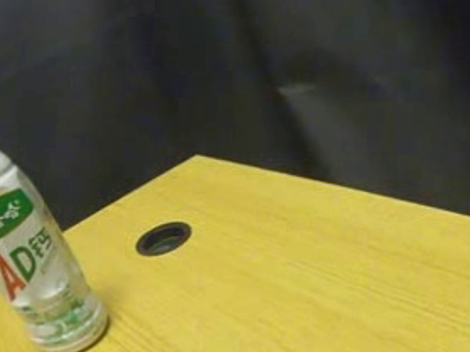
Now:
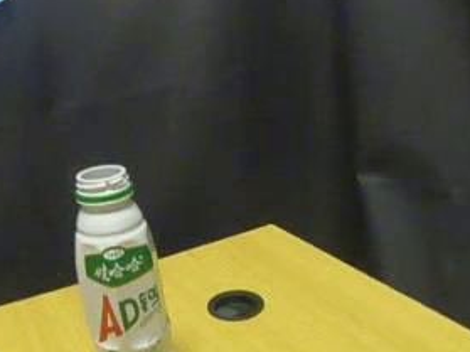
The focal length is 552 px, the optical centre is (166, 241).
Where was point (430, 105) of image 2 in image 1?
[326, 6]
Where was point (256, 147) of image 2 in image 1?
[168, 91]
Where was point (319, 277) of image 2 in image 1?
[247, 190]
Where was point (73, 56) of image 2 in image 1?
out of view
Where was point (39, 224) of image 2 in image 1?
out of view
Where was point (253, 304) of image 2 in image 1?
[183, 233]
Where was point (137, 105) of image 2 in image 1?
[33, 77]
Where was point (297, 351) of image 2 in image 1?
[228, 267]
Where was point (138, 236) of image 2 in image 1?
[9, 182]
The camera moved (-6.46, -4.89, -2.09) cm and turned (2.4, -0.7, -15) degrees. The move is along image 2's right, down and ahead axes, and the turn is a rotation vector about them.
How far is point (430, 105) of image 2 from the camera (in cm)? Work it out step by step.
In image 1: (326, 6)
Lens distortion: too large to triangulate
Depth by eye ≈ 70.7 cm
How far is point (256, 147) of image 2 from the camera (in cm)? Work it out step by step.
In image 1: (168, 91)
Lens distortion: too large to triangulate
Depth by eye ≈ 84.1 cm
